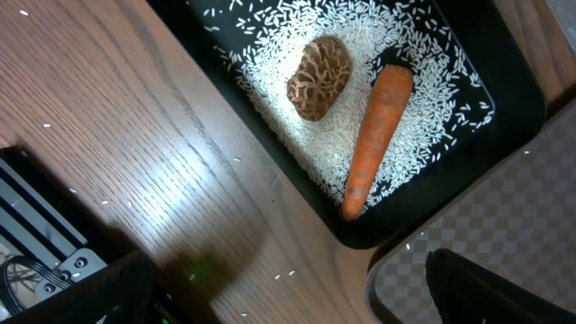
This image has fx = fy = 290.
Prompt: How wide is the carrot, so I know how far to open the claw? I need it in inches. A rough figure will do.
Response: 1 inch

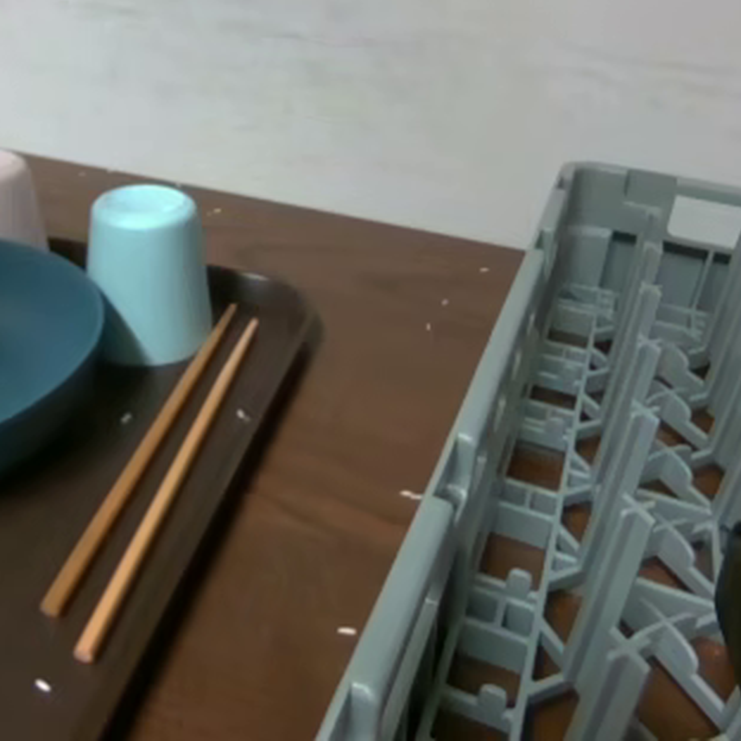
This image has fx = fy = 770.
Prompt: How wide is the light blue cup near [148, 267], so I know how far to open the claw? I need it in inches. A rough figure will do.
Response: 2 inches

